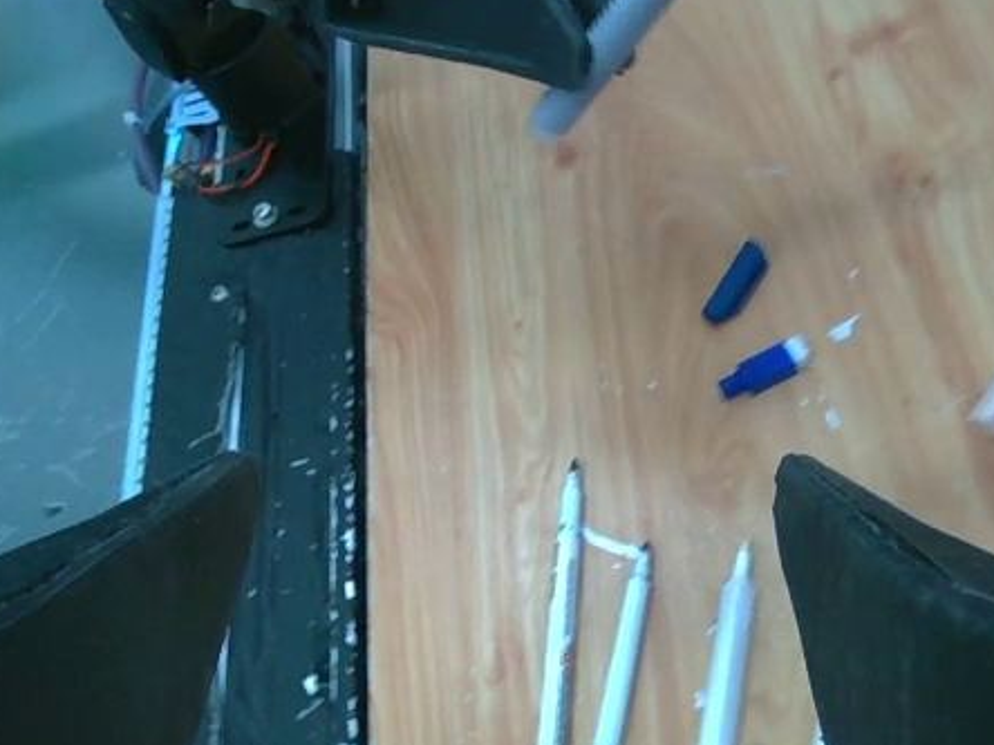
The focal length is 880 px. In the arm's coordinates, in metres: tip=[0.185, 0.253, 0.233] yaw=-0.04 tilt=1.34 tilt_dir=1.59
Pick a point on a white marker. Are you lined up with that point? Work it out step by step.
White marker: pixel (739, 596)
Spot straight below the gripper: (664, 656)
Error right in the picture ≈ 0.031 m
Error up in the picture ≈ 0.020 m
Picture right, in the arm's axes = (cos(yaw), sin(yaw)) = (cos(-0.04), sin(-0.04)) = (0.999, -0.040)
Picture up, in the arm's axes = (-sin(yaw), cos(yaw)) = (0.040, 0.999)
Move = error right · picture right + error up · picture up = 0.031 · (0.999, -0.040) + 0.020 · (0.040, 0.999) = (0.032, 0.019) m
Goal = tip + move = (0.185, 0.253) + (0.032, 0.019) = (0.217, 0.272) m
Distance to move = √(0.032² + 0.019²) = 0.037 m
Lined up (within 0.02 m)? 0.037 ≥ 0.02, so no
